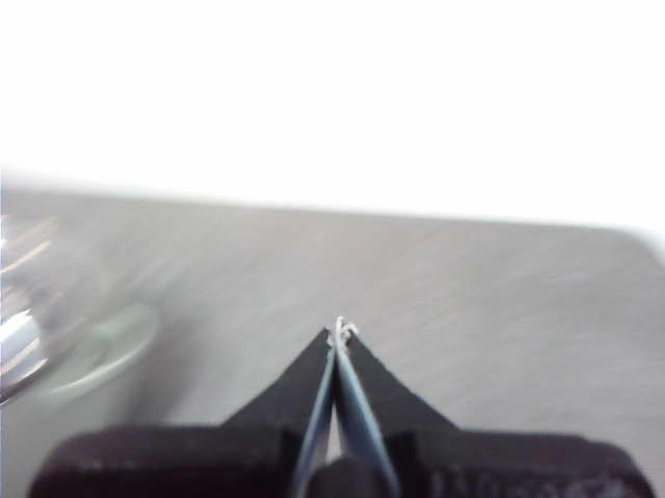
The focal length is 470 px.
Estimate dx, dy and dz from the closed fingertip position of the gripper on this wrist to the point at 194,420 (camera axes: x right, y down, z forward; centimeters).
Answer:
(-13.5, 13.5, 30.1)

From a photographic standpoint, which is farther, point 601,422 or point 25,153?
point 25,153

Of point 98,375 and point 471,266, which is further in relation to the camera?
point 471,266

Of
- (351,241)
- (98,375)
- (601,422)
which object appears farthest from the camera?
(351,241)

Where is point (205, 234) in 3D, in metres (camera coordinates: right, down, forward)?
(-0.204, -0.019, 0.706)

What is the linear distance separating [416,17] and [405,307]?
1.250 ft

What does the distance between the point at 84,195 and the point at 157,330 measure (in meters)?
0.382

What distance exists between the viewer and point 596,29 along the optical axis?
0.596 metres

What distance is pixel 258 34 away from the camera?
0.664 meters

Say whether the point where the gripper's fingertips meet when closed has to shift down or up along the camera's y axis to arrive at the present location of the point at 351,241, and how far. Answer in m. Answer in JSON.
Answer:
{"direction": "up", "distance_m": 0.036}

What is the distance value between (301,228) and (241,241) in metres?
0.096

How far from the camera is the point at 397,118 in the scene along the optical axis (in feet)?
2.323

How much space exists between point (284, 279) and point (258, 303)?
5.8 centimetres

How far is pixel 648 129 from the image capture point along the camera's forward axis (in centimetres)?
66.4

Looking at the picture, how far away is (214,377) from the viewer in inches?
18.88

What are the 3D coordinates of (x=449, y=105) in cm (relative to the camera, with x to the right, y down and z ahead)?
(15.8, -20.8, 68.5)

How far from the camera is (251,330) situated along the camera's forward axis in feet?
1.769

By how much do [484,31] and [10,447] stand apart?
0.656 metres

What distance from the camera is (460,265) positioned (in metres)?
0.668

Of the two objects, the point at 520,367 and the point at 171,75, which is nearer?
the point at 520,367

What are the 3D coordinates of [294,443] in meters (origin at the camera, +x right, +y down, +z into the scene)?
(-0.007, 0.028, 0.067)

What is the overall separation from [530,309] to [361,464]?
0.562m

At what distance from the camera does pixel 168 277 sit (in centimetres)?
61.6

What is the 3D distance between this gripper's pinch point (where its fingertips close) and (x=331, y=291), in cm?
47.3

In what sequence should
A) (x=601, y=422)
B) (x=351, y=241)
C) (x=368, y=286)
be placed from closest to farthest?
(x=601, y=422) < (x=368, y=286) < (x=351, y=241)

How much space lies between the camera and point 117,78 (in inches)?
28.84

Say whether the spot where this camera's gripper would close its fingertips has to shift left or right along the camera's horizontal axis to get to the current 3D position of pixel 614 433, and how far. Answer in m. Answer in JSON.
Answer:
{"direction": "right", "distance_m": 0.258}
